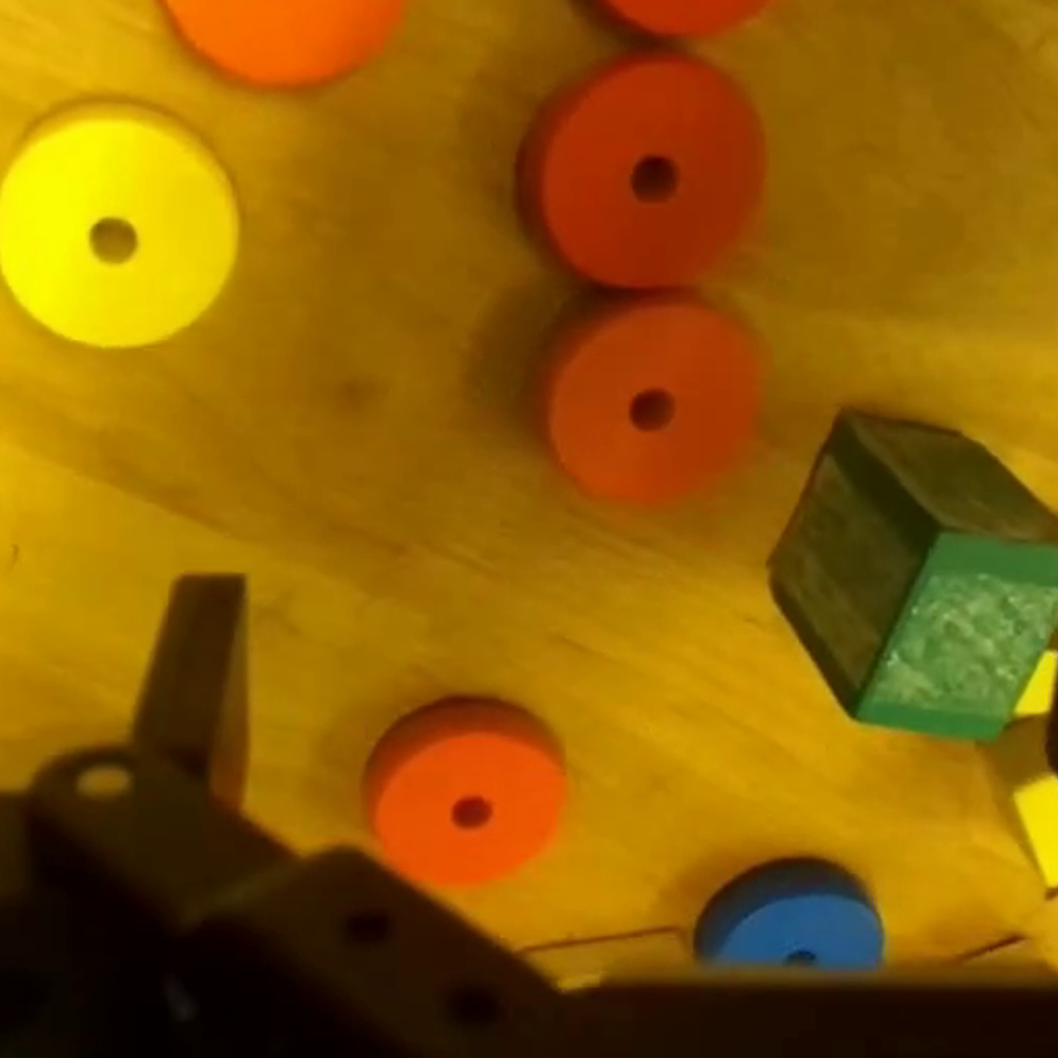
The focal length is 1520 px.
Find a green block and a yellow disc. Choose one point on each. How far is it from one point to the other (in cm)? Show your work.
Green block: at (924, 554), depth ≈ 23.1 cm
Yellow disc: at (113, 191), depth ≈ 22.4 cm
Gap in the image plane ≈ 13.3 cm
Depth gap = 23.1 − 22.4 = 0.7 cm
Distance = √(gap in the image plane² + depth gap²) = √(13.3² + 0.7²) = 13.3 cm
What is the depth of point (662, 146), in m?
0.229
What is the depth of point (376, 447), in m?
0.258
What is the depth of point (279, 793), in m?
0.288
